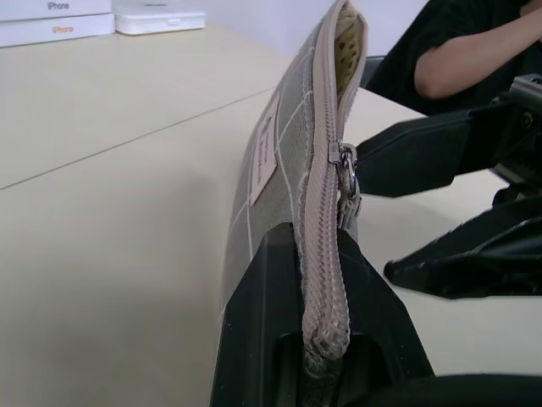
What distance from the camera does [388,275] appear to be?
0.312ft

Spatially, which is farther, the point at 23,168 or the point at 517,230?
the point at 23,168

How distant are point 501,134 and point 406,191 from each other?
47 millimetres

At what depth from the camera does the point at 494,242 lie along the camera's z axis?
0.286ft

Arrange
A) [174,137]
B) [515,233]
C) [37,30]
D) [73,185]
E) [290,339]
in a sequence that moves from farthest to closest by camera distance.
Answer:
[37,30]
[174,137]
[73,185]
[515,233]
[290,339]

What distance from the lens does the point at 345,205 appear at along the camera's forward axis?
8.2cm

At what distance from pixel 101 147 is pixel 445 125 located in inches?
9.92

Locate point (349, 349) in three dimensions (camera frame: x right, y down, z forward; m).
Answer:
(0.013, 0.024, 0.056)

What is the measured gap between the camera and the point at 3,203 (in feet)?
0.668

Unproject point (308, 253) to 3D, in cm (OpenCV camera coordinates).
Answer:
(0.8, 1.0, 6.6)

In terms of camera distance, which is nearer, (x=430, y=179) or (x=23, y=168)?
(x=430, y=179)

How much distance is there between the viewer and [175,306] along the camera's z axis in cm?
17.5

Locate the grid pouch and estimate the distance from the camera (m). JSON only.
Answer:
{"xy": [271, 170], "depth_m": 0.121}

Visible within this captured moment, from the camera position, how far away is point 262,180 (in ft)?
0.416

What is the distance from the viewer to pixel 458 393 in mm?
43

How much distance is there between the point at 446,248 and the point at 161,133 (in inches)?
10.85

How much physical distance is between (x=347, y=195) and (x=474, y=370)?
180 millimetres

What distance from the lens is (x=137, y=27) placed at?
49.7 cm
